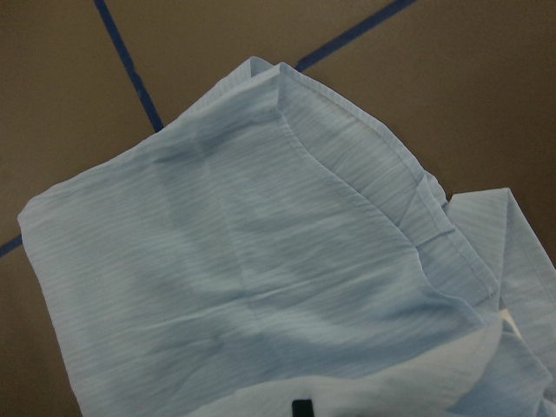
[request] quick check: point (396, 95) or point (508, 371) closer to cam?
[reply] Point (508, 371).
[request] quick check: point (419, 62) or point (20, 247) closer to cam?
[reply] Point (419, 62).
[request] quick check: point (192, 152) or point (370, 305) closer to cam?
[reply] Point (370, 305).
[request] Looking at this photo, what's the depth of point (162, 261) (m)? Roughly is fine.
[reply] 0.35 m.
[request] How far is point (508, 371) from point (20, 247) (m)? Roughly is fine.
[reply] 0.43 m.
